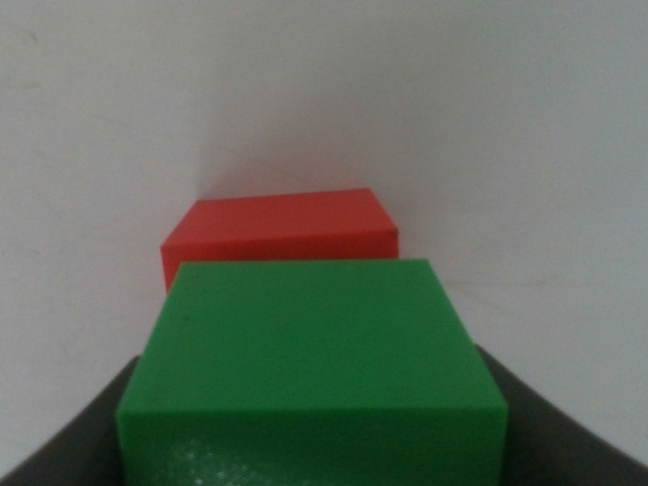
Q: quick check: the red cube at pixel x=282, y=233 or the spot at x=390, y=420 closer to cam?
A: spot at x=390, y=420
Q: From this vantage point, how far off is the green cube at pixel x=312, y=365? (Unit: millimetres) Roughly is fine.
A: 99
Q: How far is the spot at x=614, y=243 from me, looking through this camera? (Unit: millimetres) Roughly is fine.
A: 187
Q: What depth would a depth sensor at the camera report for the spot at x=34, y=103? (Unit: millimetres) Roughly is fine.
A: 172
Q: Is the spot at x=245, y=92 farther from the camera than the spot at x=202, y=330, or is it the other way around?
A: spot at x=245, y=92
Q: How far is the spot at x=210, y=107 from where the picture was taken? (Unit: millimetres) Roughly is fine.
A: 175
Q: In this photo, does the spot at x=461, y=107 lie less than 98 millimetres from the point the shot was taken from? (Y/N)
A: N
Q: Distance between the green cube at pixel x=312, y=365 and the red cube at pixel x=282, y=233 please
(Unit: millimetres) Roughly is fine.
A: 51
